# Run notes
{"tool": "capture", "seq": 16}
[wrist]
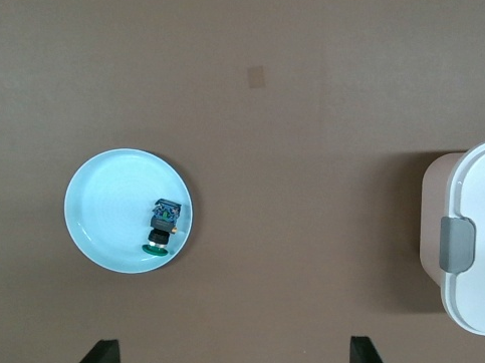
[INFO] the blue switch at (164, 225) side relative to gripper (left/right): left
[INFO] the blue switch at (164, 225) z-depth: 0.554 m
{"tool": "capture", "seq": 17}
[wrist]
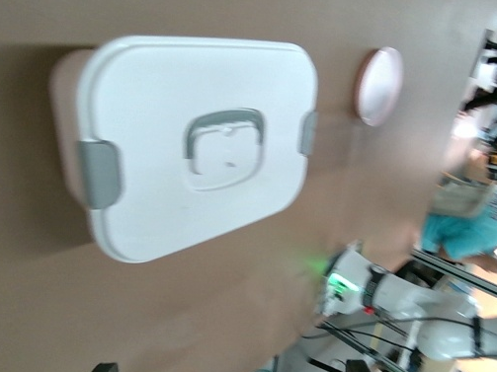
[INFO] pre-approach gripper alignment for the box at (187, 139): left: 0.067 m and up: 0.130 m
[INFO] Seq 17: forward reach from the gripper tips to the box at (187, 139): 0.258 m
